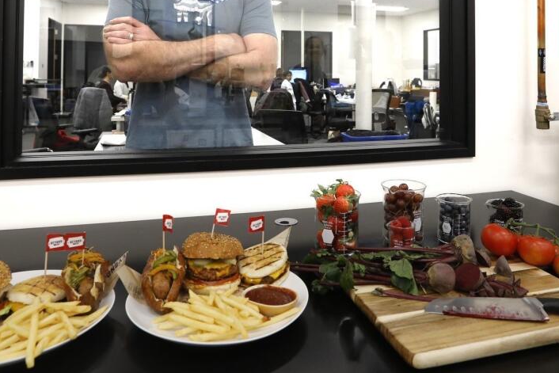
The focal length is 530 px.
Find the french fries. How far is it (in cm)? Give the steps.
Position in the image: (216, 318)
Edges: (154, 320), (296, 312)
Size in the image = √((296 − 154)² + (320 − 312)²) = 142 px
True size ≈ 19.6 cm
Distance = focal length × true size / size in the image = 530 × 19.6 / 142 = 73.2 cm
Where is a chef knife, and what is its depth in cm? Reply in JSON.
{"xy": [532, 306], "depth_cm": 77.3}
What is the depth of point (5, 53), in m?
1.156
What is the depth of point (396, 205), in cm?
107.6
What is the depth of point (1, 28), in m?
1.145
